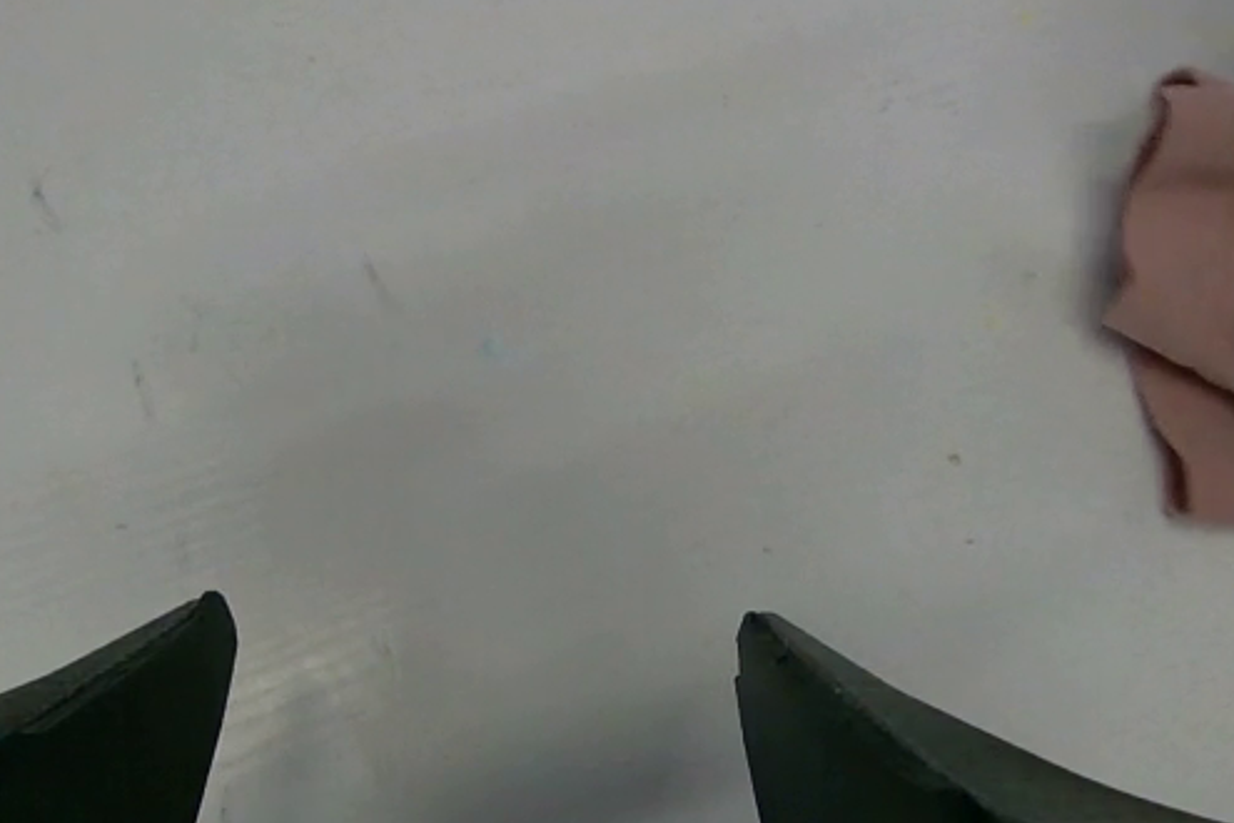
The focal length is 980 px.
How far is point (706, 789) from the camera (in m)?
0.234
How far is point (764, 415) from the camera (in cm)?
25.9
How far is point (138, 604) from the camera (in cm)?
22.6
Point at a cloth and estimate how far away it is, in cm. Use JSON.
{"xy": [1217, 303], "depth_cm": 26.4}
